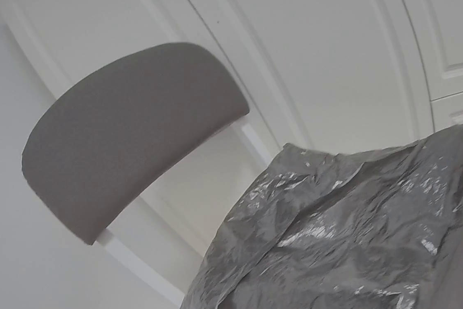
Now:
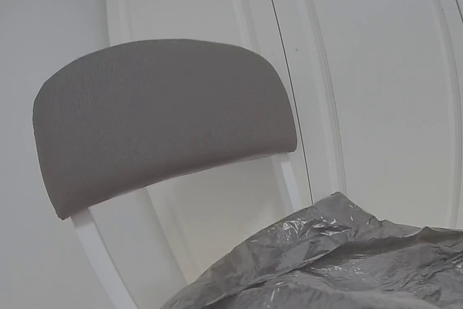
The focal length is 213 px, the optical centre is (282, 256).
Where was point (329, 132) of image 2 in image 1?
[273, 83]
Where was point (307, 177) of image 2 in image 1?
[268, 129]
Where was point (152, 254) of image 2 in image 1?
[161, 242]
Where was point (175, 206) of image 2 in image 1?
[164, 194]
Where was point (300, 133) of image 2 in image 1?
[248, 94]
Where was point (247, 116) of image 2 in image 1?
[197, 102]
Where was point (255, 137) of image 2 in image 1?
[210, 117]
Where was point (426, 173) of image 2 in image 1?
[375, 91]
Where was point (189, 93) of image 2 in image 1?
[142, 105]
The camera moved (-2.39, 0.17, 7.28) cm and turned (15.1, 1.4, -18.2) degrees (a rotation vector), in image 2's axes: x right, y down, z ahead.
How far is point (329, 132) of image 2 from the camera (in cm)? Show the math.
In image 1: (273, 83)
Lens distortion: too large to triangulate
Estimated depth ≈ 37.9 cm
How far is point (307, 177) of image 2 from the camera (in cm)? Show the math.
In image 1: (268, 129)
Lens distortion: too large to triangulate
Estimated depth ≈ 43.0 cm
